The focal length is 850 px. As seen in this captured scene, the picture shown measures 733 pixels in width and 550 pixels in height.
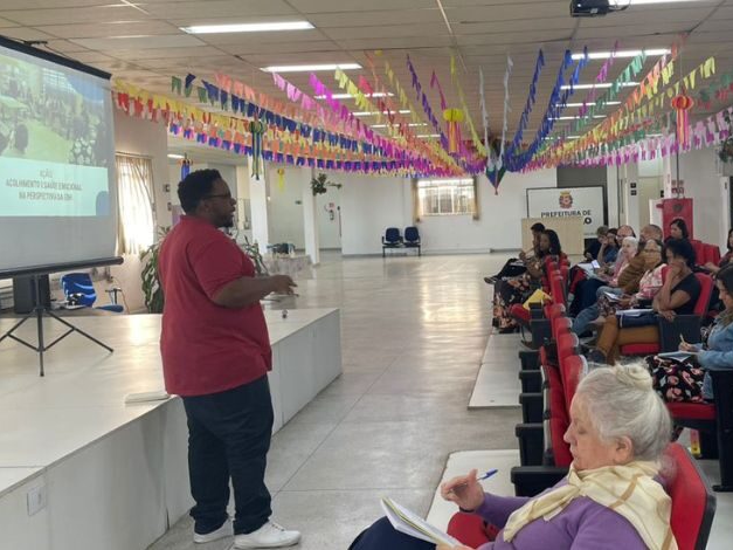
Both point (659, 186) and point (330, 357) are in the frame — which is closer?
point (330, 357)

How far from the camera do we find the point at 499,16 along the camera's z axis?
7.81 m

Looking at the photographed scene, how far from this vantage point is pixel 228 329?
344 centimetres

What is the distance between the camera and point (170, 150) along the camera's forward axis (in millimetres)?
23003

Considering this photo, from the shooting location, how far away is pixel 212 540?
146 inches

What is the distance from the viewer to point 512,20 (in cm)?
798

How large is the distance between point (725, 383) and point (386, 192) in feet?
82.1

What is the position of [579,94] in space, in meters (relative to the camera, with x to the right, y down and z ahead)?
(3.46, -2.94, 13.77)

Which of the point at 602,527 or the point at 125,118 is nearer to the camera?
the point at 602,527

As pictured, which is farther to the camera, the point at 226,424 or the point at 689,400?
the point at 689,400

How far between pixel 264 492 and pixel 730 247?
6.88 metres

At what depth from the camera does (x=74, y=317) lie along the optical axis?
7787mm

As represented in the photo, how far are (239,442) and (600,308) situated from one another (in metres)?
5.27

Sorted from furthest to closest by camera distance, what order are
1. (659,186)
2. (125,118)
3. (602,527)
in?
1. (659,186)
2. (125,118)
3. (602,527)

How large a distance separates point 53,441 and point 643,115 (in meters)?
12.3

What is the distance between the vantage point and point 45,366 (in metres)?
5.19

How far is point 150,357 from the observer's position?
536cm

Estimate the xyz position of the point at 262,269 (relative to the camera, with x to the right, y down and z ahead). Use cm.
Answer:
(-135, -7, 1121)

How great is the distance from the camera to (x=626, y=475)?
6.00 feet

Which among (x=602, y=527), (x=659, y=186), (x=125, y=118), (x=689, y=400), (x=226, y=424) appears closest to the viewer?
(x=602, y=527)

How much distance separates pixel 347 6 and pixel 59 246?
3482 millimetres

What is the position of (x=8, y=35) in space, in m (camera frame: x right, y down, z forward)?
(-3.40, -2.28, 8.32)

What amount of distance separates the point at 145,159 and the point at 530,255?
6343mm
